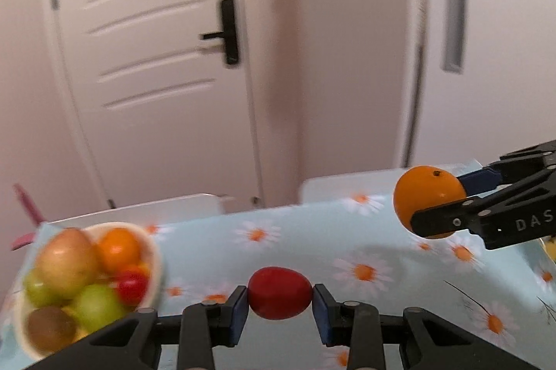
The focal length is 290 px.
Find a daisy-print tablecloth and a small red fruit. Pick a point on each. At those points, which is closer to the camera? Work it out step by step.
Daisy-print tablecloth: pixel (284, 238), depth ≈ 33.2 cm
Small red fruit: pixel (279, 292), depth ≈ 14.0 cm
Comparison: 14.0 < 33.2
Answer: small red fruit
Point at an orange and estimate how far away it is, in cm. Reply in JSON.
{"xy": [425, 196], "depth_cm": 18.5}
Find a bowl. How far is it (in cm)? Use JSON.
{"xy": [156, 265], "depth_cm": 26.0}
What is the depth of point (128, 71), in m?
0.899
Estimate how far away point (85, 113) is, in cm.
94.9
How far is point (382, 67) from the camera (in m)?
0.414
